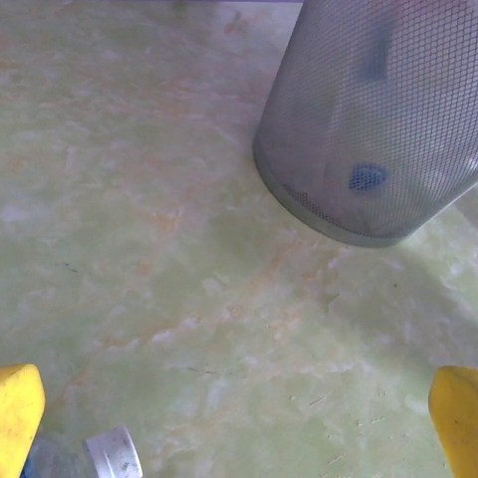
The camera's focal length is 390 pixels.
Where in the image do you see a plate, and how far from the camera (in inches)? I can't see the plate here.
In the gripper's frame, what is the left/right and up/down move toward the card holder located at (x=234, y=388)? I don't see the card holder anywhere in the frame.
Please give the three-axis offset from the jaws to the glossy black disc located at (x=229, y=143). I don't see a glossy black disc.
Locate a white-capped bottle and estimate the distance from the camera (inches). (x=111, y=455), 7.5 inches
